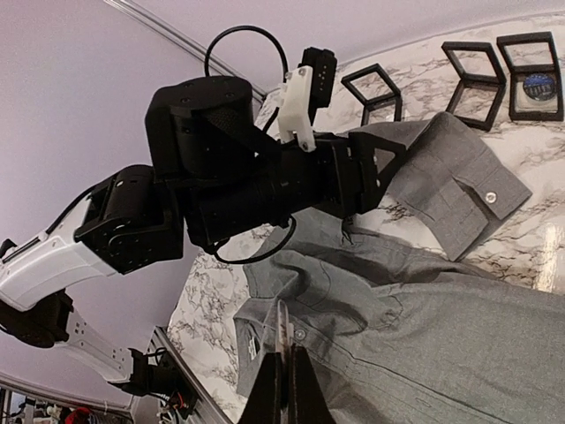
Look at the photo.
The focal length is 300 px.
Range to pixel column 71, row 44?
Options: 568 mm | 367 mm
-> 568 mm
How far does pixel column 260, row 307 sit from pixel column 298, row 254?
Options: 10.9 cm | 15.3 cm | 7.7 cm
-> 10.9 cm
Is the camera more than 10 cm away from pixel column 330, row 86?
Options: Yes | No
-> Yes
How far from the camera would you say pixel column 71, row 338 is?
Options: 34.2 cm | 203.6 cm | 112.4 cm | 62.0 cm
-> 34.2 cm
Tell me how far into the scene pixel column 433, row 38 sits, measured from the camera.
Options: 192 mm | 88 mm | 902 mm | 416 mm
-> 416 mm
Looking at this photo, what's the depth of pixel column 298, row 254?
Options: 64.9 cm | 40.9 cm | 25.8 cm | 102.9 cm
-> 40.9 cm
